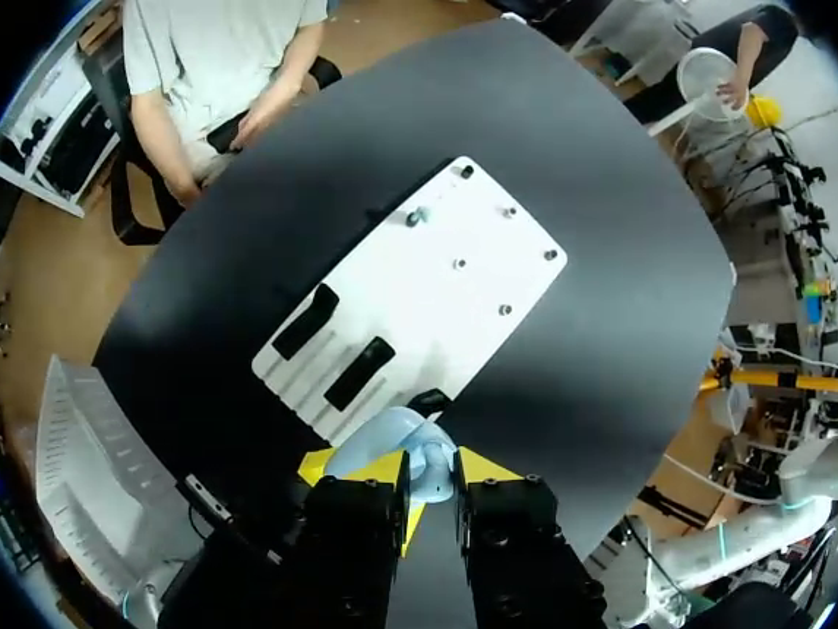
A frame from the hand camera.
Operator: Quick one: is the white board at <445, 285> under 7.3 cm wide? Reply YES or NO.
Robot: NO
